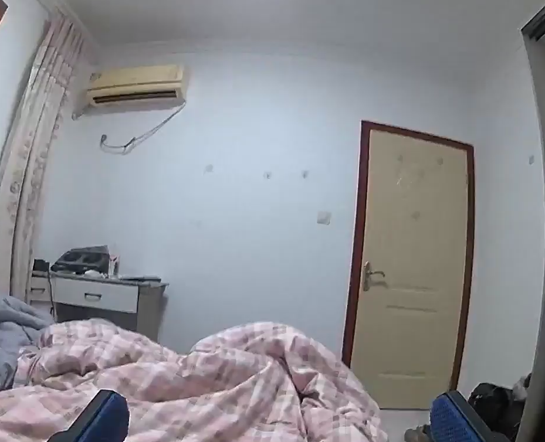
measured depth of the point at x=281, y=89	230 cm
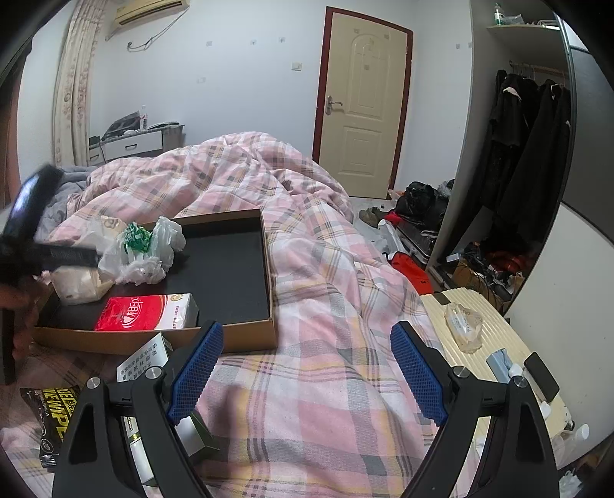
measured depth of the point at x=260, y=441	9 cm
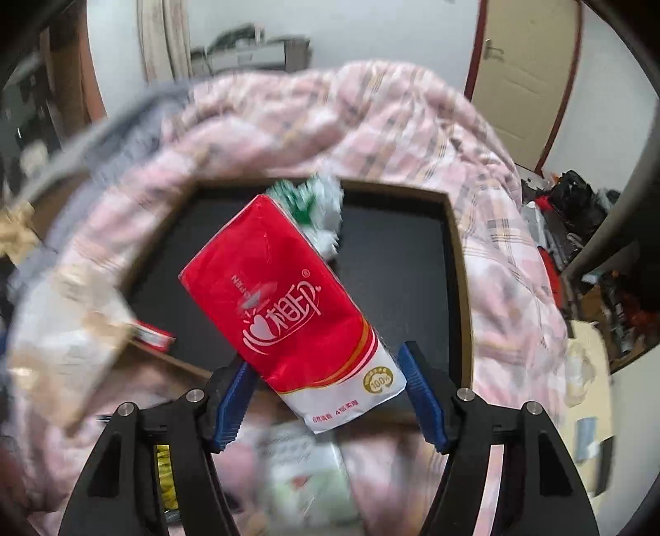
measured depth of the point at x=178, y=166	26 cm
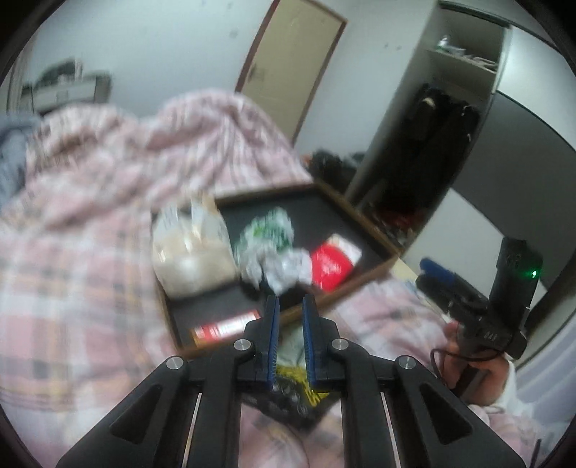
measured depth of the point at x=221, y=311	24 cm
